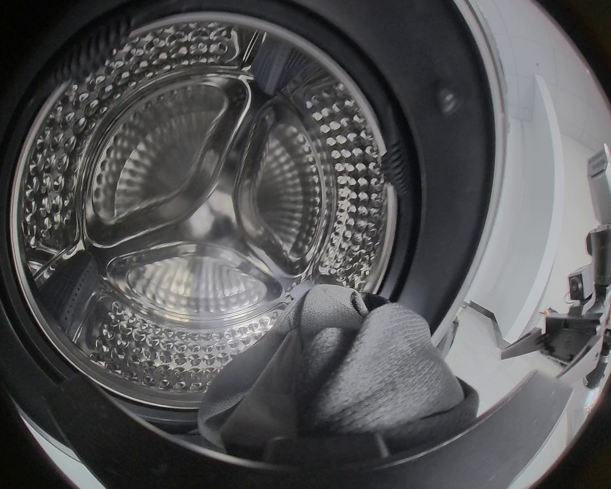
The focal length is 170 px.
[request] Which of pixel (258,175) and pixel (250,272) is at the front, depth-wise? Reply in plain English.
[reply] Pixel (258,175), by the look of it.
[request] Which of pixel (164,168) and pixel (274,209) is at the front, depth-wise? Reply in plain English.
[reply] Pixel (164,168), by the look of it.
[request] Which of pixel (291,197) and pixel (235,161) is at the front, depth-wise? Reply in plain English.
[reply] Pixel (235,161), by the look of it.
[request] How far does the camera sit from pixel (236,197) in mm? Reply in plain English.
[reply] The depth is 261 millimeters.
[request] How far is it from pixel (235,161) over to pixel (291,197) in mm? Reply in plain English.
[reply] About 127 millimeters apart.
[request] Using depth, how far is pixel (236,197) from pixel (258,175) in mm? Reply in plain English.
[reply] Roughly 55 millimeters.
